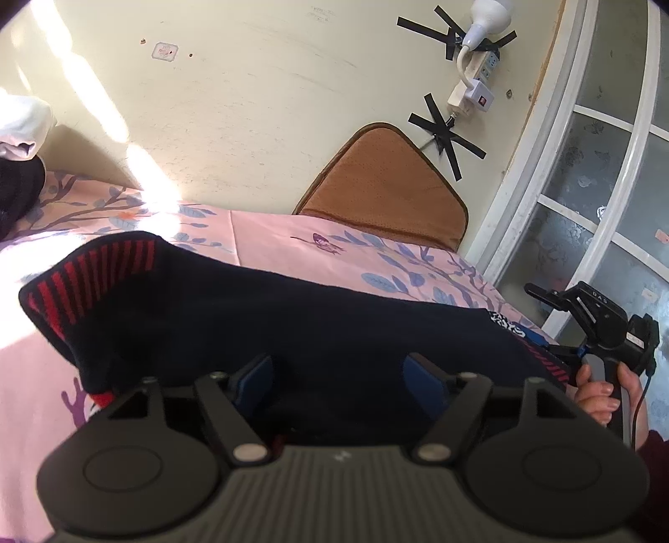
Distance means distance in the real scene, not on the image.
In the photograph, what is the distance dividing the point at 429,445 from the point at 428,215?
58.3 cm

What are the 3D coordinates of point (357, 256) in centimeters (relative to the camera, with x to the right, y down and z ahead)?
(2.0, -4.0, 42.1)

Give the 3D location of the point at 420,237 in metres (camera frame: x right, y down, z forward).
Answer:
(0.157, -0.097, 0.612)

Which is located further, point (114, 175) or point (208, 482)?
point (114, 175)

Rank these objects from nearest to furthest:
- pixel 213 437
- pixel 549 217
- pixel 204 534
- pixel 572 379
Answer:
1. pixel 204 534
2. pixel 213 437
3. pixel 572 379
4. pixel 549 217

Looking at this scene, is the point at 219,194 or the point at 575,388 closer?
the point at 575,388

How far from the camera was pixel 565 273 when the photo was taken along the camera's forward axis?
0.565 m

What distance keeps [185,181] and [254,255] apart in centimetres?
18.5

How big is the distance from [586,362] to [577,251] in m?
0.457

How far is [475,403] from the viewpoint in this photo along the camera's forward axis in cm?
7.9

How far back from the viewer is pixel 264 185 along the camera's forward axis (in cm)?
44.4

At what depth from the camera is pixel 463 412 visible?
0.074 meters

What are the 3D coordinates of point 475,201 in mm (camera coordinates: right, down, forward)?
(306, -196, 655)

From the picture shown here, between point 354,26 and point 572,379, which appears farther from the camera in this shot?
point 354,26

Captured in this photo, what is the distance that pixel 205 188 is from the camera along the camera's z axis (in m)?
0.405

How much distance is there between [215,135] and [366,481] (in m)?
0.442

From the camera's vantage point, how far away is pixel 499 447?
0.056 m

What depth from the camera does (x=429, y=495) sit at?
45 mm

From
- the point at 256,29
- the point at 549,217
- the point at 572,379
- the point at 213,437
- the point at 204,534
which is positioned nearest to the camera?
the point at 204,534

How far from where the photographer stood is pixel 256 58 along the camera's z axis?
0.330m

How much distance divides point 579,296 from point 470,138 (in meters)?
0.459

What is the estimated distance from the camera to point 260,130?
1.293ft

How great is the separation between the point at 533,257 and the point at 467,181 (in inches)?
9.67
